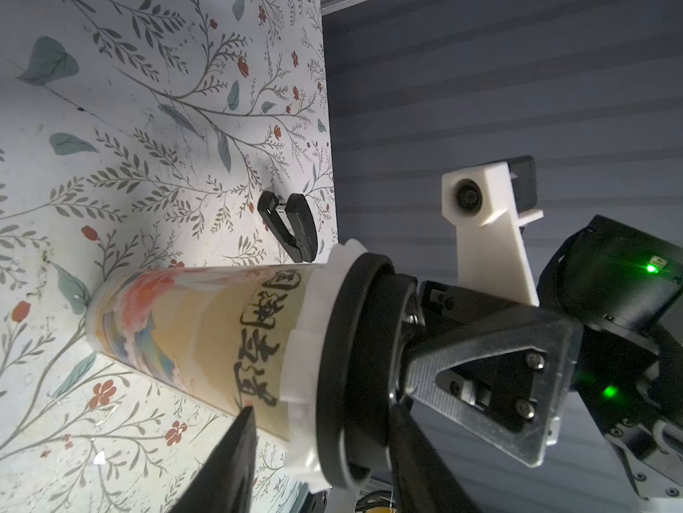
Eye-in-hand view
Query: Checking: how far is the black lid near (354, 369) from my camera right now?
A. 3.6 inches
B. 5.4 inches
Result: A
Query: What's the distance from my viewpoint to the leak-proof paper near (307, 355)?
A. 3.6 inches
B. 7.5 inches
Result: A
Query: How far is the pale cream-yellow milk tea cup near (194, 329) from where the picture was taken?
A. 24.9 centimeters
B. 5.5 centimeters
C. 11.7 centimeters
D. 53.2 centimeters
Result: C
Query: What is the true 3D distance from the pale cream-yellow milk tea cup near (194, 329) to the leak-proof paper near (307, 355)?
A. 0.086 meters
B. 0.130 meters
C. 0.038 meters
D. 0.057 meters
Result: D
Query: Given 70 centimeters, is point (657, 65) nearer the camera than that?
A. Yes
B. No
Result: A
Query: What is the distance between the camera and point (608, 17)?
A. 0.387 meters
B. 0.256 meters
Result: A
